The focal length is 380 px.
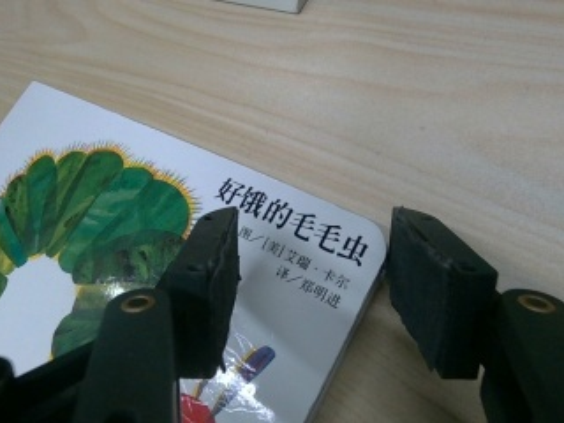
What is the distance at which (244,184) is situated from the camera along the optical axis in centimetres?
13.0

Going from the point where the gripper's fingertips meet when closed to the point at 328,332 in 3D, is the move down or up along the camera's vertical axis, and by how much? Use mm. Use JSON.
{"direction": "down", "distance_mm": 28}

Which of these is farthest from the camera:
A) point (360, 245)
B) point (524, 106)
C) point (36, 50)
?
point (36, 50)

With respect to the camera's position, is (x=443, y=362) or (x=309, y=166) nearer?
(x=443, y=362)

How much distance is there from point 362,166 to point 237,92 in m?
0.065

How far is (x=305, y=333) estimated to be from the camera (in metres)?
0.110

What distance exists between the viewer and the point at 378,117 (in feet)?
0.446

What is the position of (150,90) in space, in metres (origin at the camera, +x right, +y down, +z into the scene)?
(-0.061, -0.056, 0.178)

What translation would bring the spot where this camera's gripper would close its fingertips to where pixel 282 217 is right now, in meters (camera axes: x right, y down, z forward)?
(-0.008, -0.004, 0.008)

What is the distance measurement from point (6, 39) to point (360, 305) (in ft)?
0.880

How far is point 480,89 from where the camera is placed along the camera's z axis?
0.418 feet

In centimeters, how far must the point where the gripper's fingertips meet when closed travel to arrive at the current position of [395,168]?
3.9

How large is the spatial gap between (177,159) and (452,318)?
106 mm

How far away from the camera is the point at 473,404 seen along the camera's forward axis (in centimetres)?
9.8

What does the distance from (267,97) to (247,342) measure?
0.097 m

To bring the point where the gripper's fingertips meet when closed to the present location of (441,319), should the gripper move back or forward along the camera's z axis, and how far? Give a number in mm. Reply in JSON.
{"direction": "back", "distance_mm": 41}

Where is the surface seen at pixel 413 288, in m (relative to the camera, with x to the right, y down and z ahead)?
(0.028, 0.017, 0.082)

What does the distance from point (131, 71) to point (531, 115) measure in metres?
0.171

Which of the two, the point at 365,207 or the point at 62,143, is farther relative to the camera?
the point at 62,143

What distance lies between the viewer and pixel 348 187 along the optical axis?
5.12 inches

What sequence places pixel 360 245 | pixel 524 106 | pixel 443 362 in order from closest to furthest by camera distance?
pixel 443 362
pixel 360 245
pixel 524 106

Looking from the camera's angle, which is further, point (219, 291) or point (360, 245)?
point (360, 245)

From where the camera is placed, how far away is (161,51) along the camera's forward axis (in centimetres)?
18.5

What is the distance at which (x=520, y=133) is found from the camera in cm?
11.8

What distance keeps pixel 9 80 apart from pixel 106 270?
162mm

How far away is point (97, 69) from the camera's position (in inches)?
7.74

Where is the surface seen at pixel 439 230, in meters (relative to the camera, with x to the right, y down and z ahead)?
(0.034, 0.004, 0.083)
